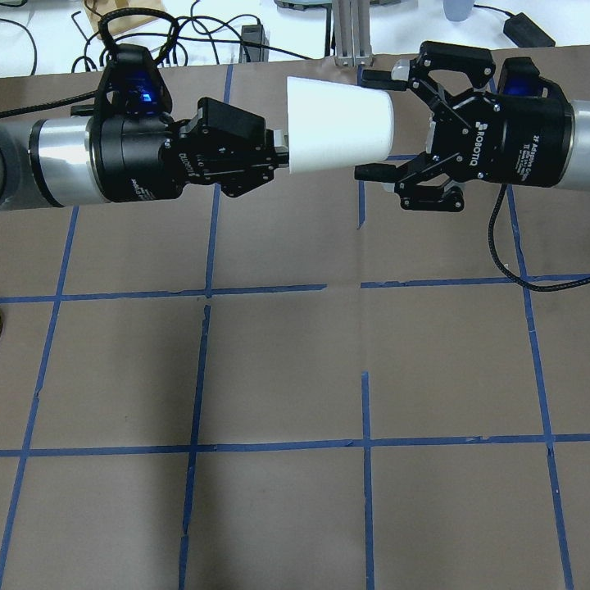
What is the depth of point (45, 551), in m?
0.748
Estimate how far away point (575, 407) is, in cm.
79.3
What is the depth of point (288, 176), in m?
0.980
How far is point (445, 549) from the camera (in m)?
0.723
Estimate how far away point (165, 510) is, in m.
0.763
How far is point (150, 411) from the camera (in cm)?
82.6
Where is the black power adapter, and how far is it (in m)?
(518, 27), 1.168 m
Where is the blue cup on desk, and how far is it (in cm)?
(456, 11), 118.8 cm
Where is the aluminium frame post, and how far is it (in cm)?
(351, 17), 97.0 cm
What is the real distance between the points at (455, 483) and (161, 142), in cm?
55.8
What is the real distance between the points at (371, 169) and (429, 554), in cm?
48.8
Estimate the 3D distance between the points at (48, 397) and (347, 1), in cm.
77.7
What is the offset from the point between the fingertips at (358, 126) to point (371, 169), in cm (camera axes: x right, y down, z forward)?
1.2, 3.1, 2.7
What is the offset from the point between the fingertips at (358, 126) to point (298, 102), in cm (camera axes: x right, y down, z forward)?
-4.7, -0.3, -5.6
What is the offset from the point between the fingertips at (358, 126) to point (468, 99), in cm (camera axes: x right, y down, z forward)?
8.9, -1.3, -3.2
